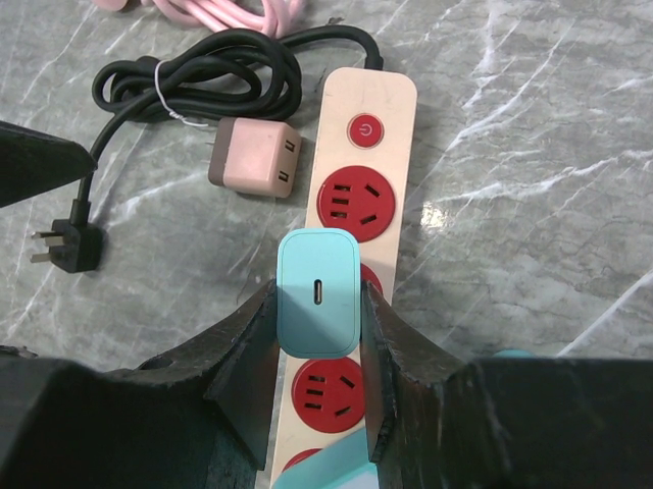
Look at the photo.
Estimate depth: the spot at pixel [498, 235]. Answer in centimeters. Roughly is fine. About 20 centimeters from the camera.
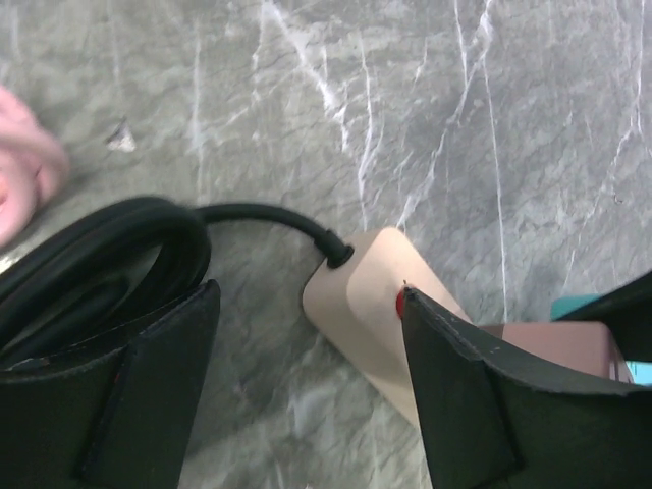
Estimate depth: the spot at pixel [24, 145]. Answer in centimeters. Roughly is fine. About 10 centimeters from the camera.
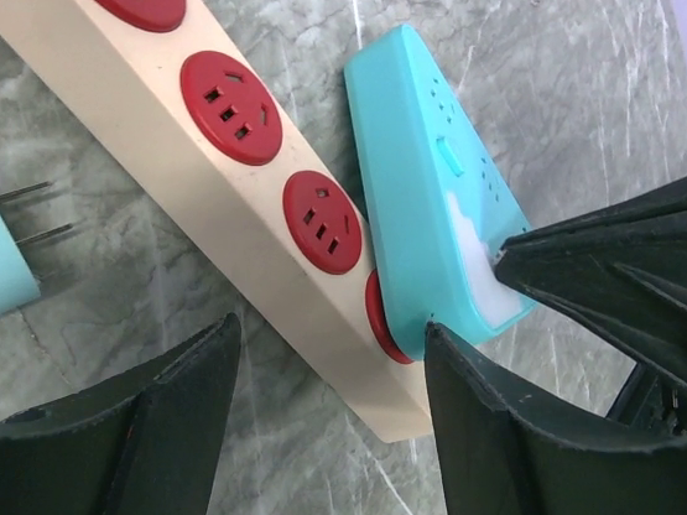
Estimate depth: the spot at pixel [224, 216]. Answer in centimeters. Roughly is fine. About 14 centimeters from the camera.
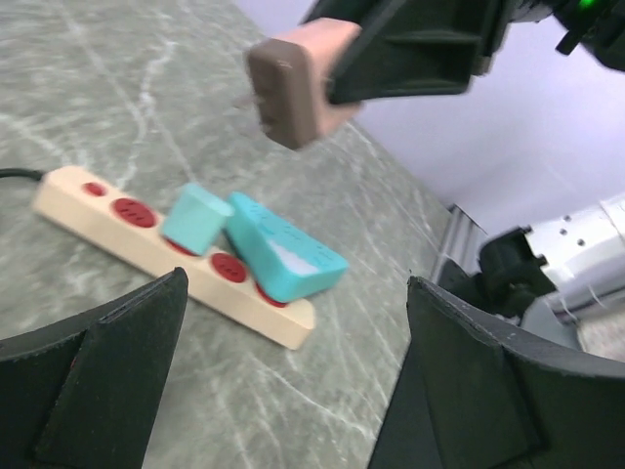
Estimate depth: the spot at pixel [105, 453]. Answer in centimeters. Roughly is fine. About 9 centimeters from the camera.
